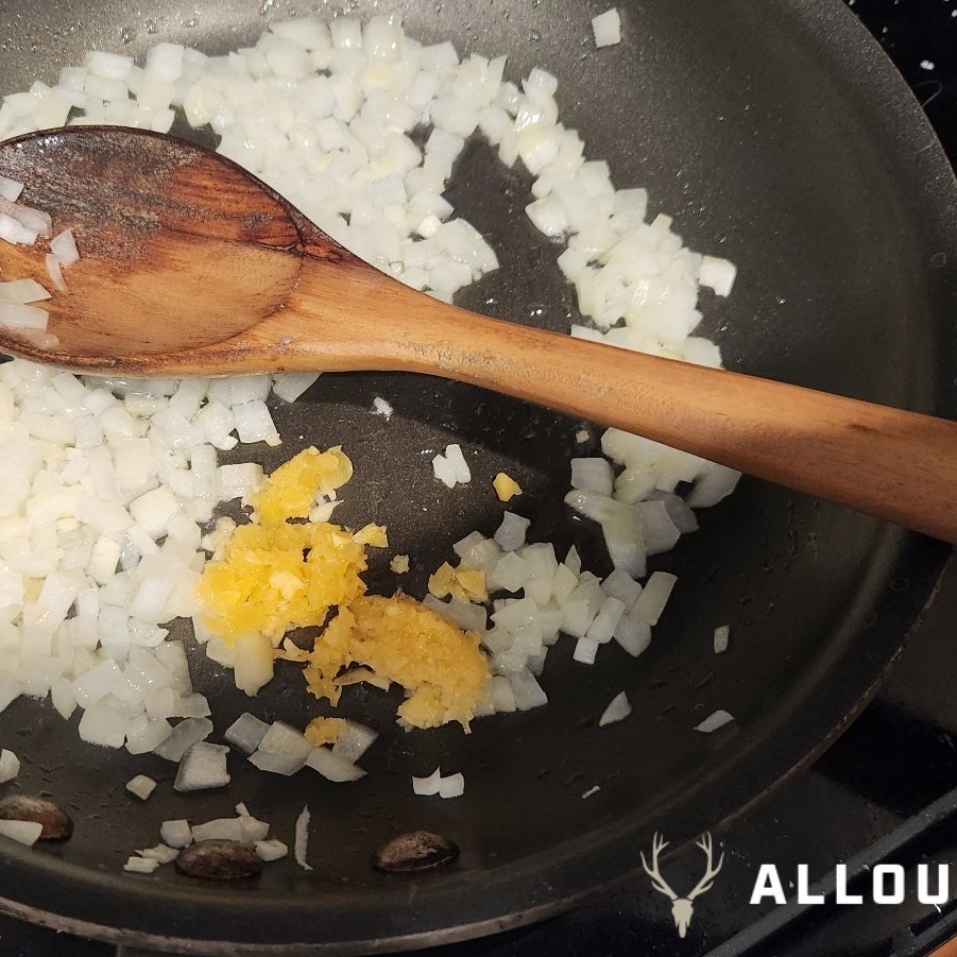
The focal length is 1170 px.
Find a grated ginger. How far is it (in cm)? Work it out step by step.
Location: (327, 580)
Edges: (239, 526), (470, 713)
Size in the image = √((470 − 239)² + (713 − 526)²) = 297 px
Actual size ≈ 6.5 cm
Distance from the camera = focal length × actual size / size in the image = 1170 × 6.5 / 297 = 25.6 cm
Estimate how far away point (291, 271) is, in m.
0.266
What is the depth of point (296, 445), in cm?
28.5
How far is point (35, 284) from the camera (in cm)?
27.1
